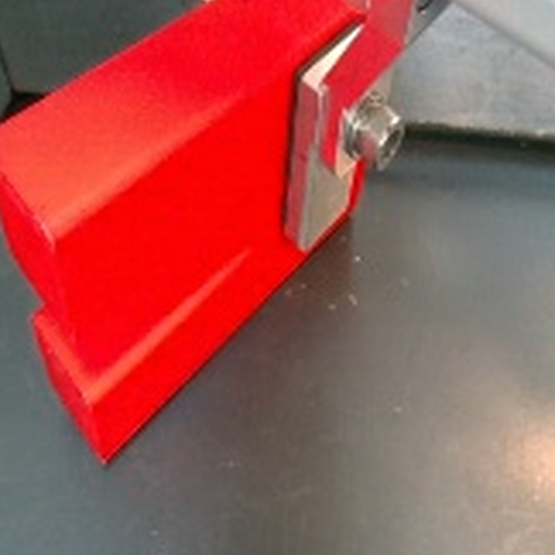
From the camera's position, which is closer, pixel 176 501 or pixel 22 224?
pixel 22 224

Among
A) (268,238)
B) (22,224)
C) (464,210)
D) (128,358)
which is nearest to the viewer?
(22,224)

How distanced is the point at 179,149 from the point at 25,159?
0.095 feet

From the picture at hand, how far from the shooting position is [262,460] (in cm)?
13.4

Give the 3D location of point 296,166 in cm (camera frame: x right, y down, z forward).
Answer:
(0.4, -2.1, 13.4)

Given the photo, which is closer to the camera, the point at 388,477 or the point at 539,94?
the point at 388,477

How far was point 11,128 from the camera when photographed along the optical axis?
0.10m

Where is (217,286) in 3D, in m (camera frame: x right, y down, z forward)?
(-0.016, 0.002, 0.137)

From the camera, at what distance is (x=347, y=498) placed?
130 millimetres

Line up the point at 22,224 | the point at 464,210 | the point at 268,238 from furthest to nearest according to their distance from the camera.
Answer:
the point at 464,210, the point at 268,238, the point at 22,224

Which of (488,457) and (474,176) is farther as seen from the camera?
(474,176)

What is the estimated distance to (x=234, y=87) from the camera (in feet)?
0.37

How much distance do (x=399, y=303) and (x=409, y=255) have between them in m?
0.02

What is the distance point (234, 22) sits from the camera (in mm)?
122

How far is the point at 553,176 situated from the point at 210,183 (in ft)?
0.45

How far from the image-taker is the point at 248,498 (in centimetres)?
12.9

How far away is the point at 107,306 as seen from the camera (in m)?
0.11

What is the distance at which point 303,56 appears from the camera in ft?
0.39

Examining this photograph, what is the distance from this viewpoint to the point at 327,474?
13.3 cm

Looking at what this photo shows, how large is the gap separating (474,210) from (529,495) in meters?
0.08

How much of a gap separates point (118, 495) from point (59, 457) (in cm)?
1.8

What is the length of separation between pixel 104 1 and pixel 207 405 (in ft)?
0.40

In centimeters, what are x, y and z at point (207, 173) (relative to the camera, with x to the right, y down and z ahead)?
(-1.5, -1.7, 11.3)
